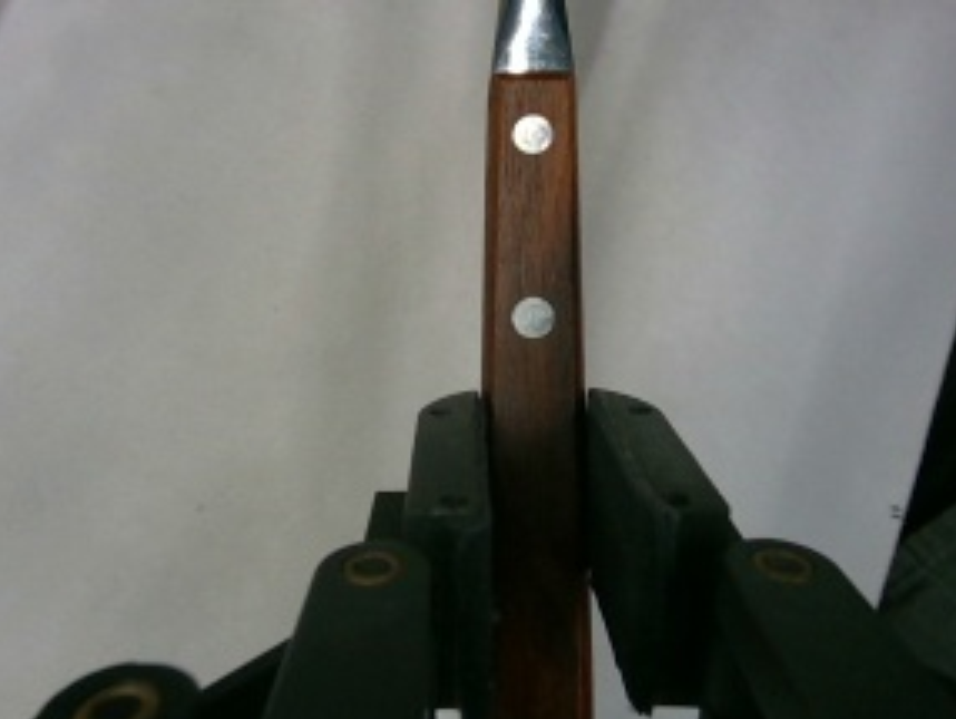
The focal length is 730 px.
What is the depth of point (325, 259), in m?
0.158
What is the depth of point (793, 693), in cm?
5.1
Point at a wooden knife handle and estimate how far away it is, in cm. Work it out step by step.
Location: (539, 717)
Edges: (489, 418), (579, 418)
Apparent size = 579 - 489 = 90 px
True size ≈ 1.1 cm
Depth = focal length · true size / apparent size = 730 · 1.1 / 90 = 8.9 cm
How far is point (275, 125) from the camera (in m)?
0.161
